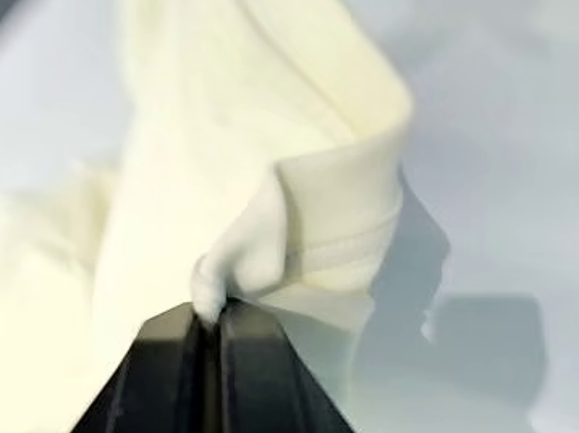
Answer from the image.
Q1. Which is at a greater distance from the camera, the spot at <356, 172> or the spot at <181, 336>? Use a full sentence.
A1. Of the pair the spot at <356, 172> and the spot at <181, 336>, the one farther out is the spot at <356, 172>.

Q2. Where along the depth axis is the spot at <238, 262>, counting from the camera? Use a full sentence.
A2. From the viewpoint of this photo, the spot at <238, 262> is 100mm away.

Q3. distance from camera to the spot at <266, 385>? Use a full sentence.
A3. The range from the camera to the spot at <266, 385> is 64mm.

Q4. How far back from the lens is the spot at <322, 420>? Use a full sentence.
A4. From where the picture was taken, the spot at <322, 420> is about 61mm away.

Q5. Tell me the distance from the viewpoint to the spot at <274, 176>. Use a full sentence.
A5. The range from the camera to the spot at <274, 176> is 104mm.

